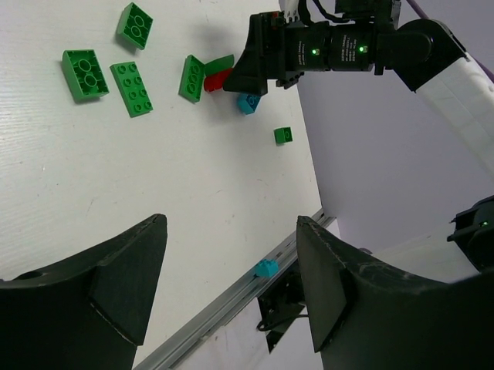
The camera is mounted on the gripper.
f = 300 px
1. In the camera image, which way should you not move to go from the small green brick seen at (x=224, y=63) toward the green lego seen at (x=126, y=73), left or right?
right
2. For someone standing opposite the camera and facing it, is the small green brick seen at (x=224, y=63) to their left or right of the green lego seen at (x=126, y=73)?
left
